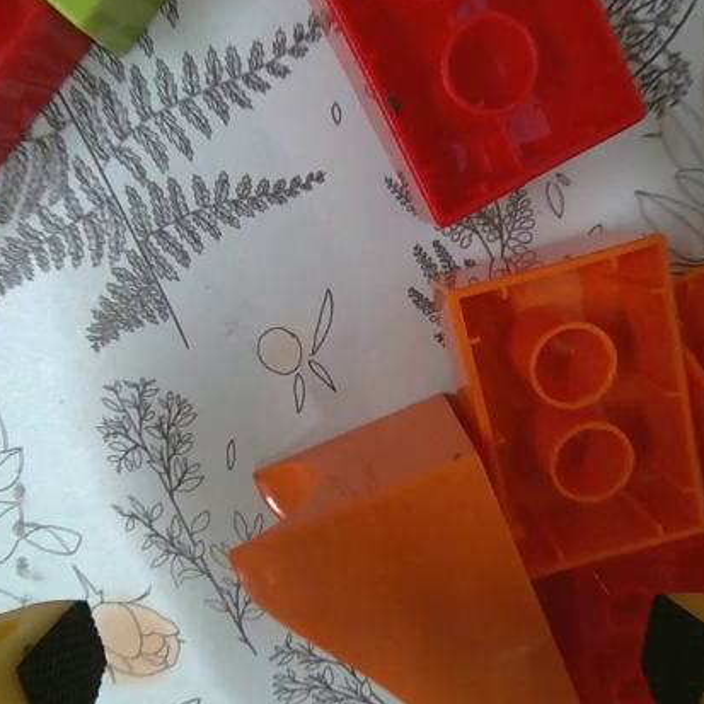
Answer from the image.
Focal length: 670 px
Input: is the orange two-stud brick at pixel (583,411) thinner than 2 inches across
Yes or no?
Output: Yes.
Input: Distance from the orange sloped brick at pixel (396,634) to the orange wedge at pixel (387,556)? Answer in inches.
Output: Around 0.5 inches.
Input: What's the depth of the orange sloped brick at pixel (396,634) in this frame? Answer in inches.
Output: Around 3.8 inches.
